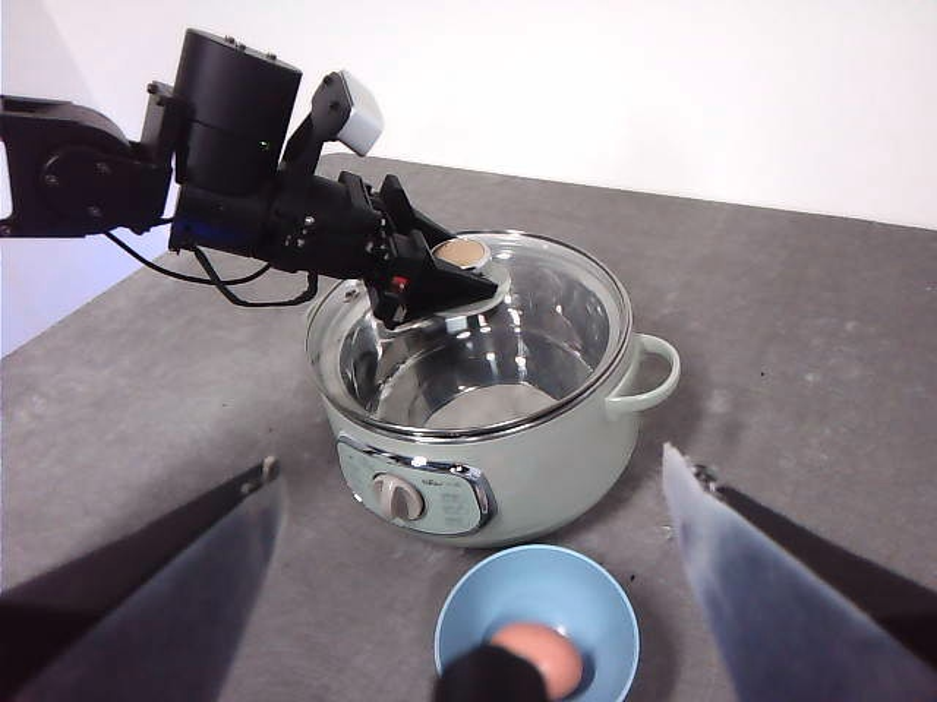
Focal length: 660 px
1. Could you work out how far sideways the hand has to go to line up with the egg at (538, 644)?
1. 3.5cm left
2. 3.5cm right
2
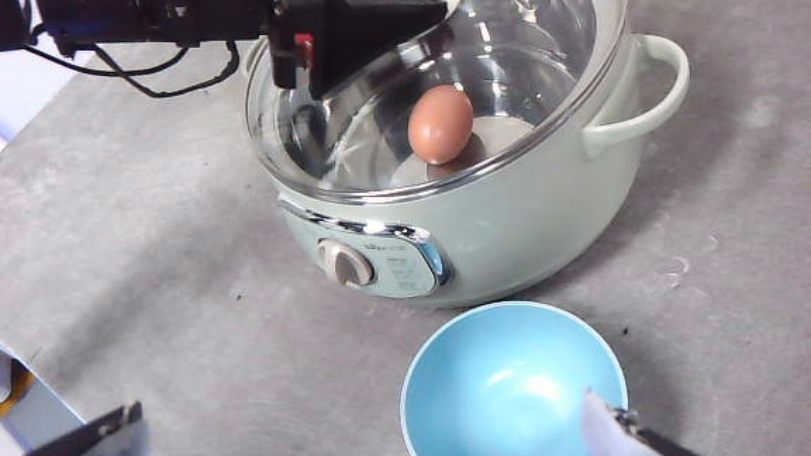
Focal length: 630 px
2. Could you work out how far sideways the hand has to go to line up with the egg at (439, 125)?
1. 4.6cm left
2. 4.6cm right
2
